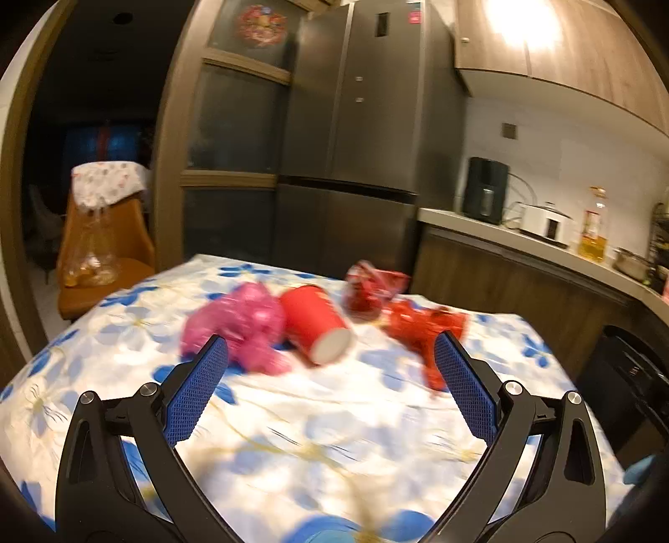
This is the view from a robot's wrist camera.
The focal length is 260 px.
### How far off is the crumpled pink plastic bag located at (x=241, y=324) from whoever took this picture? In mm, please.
Its depth is about 222 mm.

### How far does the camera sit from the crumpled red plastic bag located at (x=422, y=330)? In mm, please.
It's about 288 mm away.

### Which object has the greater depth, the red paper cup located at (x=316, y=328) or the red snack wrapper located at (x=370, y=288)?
The red snack wrapper, it's more distant.

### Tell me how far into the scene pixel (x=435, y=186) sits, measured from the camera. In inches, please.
It's 38.0 in away.

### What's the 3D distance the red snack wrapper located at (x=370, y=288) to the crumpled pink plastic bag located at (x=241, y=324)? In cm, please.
Just about 18.4 cm.

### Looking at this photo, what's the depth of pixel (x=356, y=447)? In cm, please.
16.4 cm from the camera.

